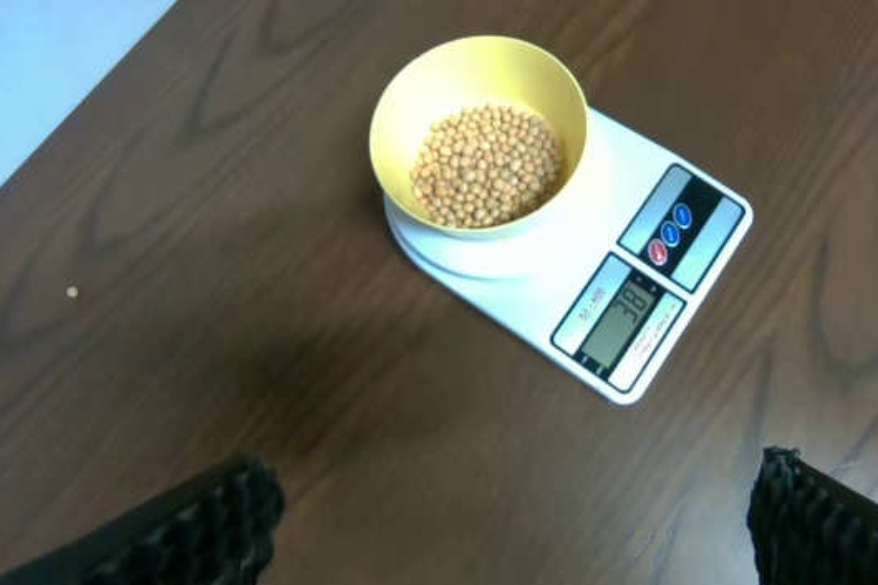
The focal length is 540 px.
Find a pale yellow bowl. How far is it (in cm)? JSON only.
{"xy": [476, 72], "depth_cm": 31.8}
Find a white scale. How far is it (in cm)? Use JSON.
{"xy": [593, 284], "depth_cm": 31.9}
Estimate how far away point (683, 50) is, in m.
0.390
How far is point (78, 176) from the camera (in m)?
0.400
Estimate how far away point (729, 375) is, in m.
0.316
